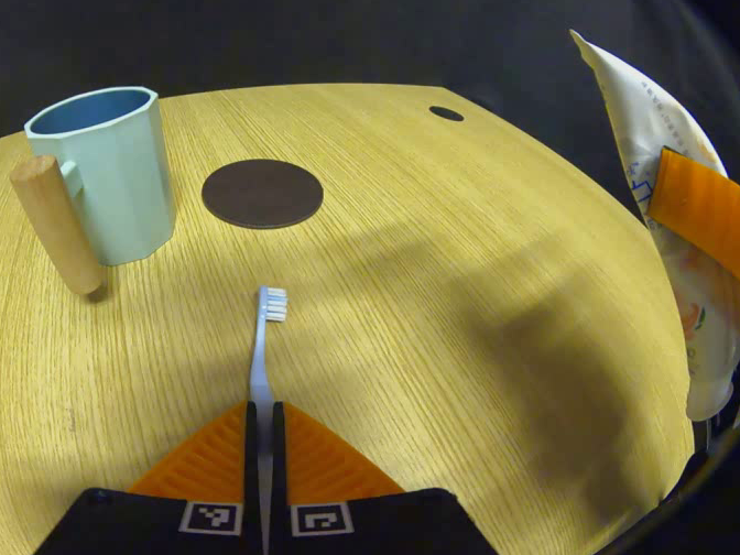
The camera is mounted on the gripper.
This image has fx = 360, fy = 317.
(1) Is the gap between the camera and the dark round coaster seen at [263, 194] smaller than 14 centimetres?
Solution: No.
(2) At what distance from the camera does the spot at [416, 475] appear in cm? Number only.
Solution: 12.0
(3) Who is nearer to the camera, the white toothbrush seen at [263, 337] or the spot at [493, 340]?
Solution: white toothbrush seen at [263, 337]
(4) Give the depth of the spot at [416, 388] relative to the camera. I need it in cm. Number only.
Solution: 14.5
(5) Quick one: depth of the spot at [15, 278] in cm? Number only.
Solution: 11.3
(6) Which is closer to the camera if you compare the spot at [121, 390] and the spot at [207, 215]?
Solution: spot at [121, 390]
